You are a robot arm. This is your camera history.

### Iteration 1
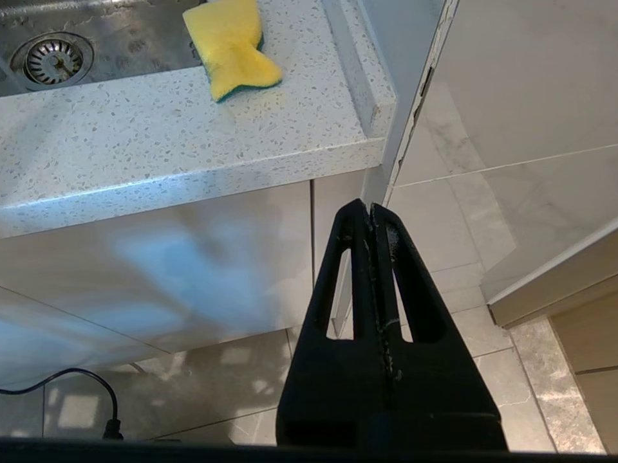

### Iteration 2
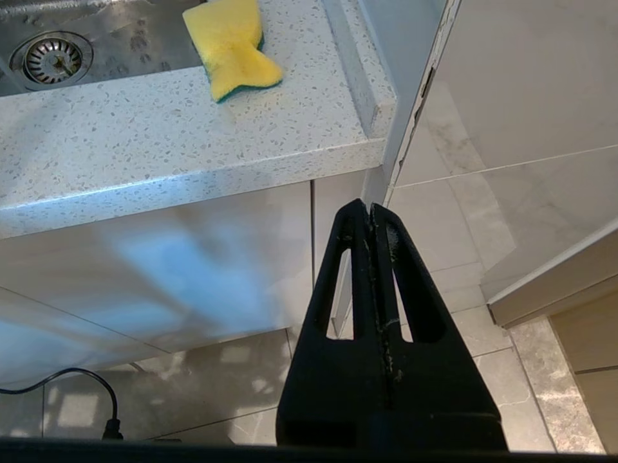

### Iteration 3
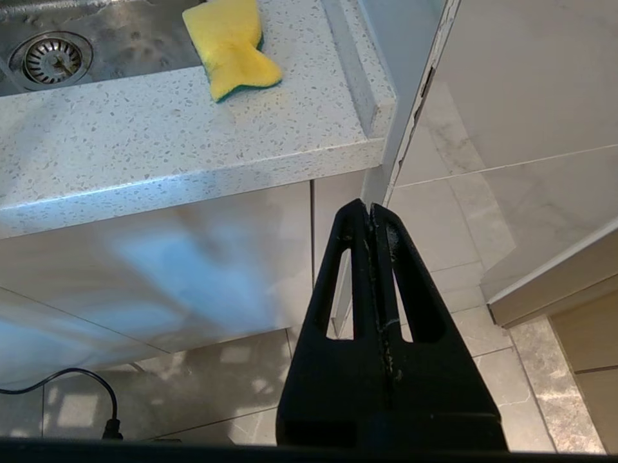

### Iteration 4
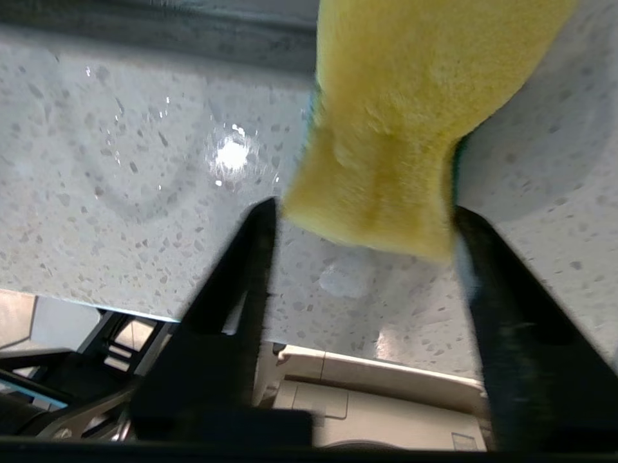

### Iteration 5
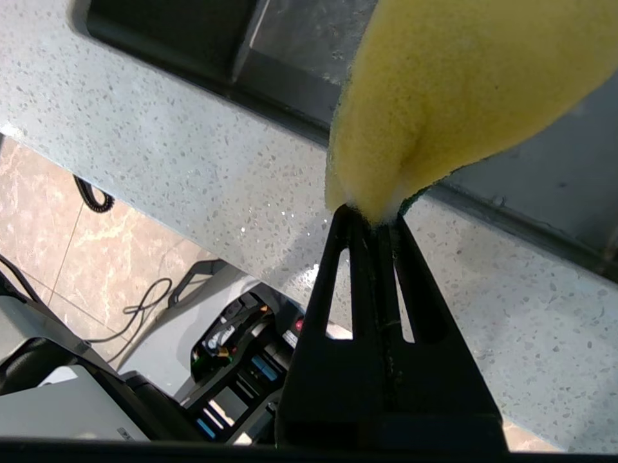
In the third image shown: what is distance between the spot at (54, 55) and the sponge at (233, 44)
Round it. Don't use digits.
seventeen inches

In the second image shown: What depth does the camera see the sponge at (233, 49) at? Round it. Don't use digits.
thirteen inches

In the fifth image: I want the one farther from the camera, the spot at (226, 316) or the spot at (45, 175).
the spot at (45, 175)

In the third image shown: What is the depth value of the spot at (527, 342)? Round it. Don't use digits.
forty inches

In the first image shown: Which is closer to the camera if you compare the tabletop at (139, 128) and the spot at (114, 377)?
the tabletop at (139, 128)

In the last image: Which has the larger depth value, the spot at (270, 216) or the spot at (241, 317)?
the spot at (241, 317)

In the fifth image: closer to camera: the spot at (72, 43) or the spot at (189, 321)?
the spot at (72, 43)

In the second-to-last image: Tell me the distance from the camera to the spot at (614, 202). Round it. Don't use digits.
five inches

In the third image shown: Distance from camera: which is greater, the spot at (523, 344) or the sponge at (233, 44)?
the spot at (523, 344)

